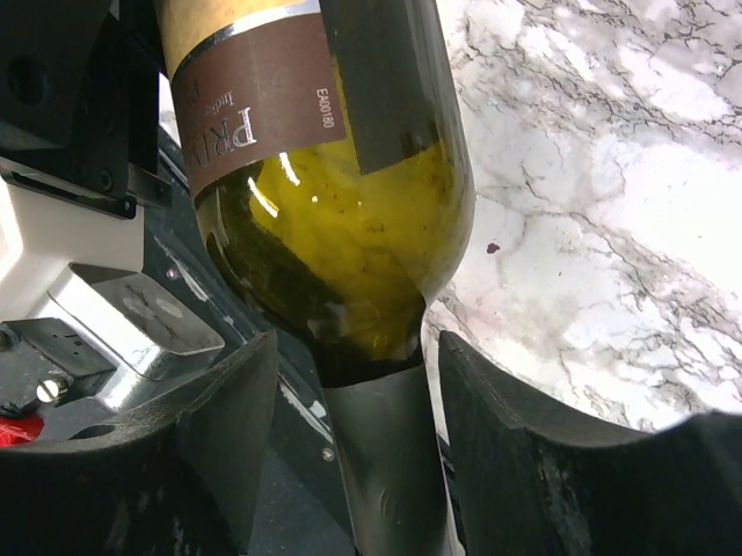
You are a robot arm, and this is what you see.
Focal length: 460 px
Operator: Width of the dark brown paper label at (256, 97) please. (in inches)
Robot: 1.0
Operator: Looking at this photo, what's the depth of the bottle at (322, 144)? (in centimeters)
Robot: 9.6
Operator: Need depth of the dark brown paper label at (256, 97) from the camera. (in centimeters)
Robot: 9.5
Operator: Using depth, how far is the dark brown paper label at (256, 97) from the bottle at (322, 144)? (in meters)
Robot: 0.017
